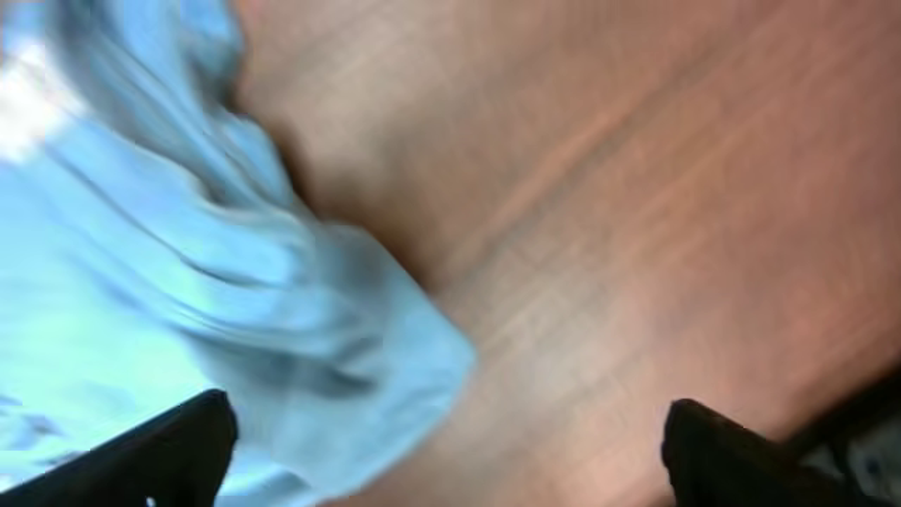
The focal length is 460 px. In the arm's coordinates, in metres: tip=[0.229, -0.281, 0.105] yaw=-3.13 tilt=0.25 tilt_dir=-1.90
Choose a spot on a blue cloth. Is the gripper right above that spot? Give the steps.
Blue cloth: pixel (127, 173)
Spot straight below the gripper: (428, 275)
Offset right in the picture: about -0.116 m
Offset up in the picture: about 0.045 m
Picture right, in the arm's axes = (cos(yaw), sin(yaw)) = (cos(-3.13), sin(-3.13)) = (-1.000, -0.012)
Picture up, in the arm's axes = (-sin(yaw), cos(yaw)) = (0.012, -1.000)
Move = offset right * picture right + offset up * picture up = -0.116 * (-1.000, -0.012) + 0.045 * (0.012, -1.000) = (0.117, -0.044) m
Target = tip + move = (0.229, -0.281) + (0.117, -0.044) = (0.346, -0.325) m
Distance to move = sqrt(0.117^2 + (-0.044)^2) = 0.125 m
Lined up (within 0.02 m)? 0.125 >= 0.02, so no
